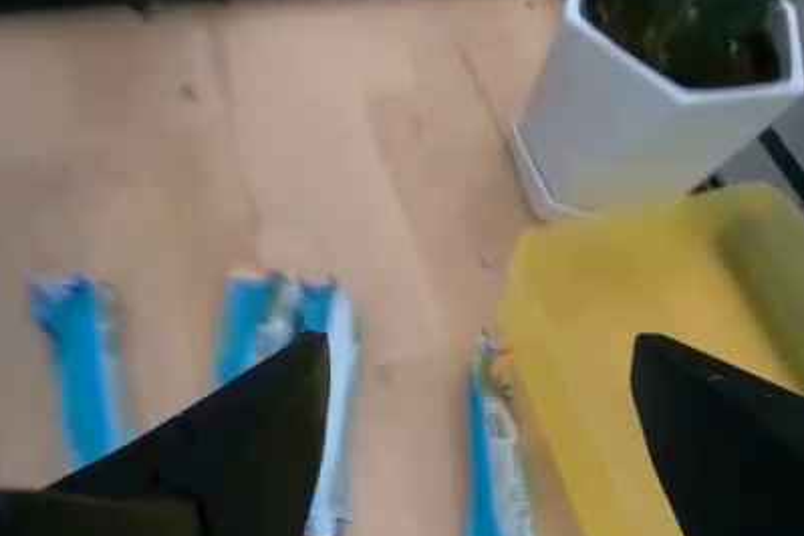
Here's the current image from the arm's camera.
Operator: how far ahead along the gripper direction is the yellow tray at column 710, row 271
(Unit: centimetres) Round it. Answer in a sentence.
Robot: The forward offset of the yellow tray at column 710, row 271 from the gripper's fingertips along the tool axis is 30 cm.
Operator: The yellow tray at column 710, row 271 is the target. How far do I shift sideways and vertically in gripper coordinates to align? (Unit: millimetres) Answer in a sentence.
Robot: In the gripper frame, pointing the fingers straight at the yellow tray at column 710, row 271 calls for a shift of 179 mm to the right and 108 mm down.
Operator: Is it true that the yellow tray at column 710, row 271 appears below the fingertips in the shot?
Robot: No.
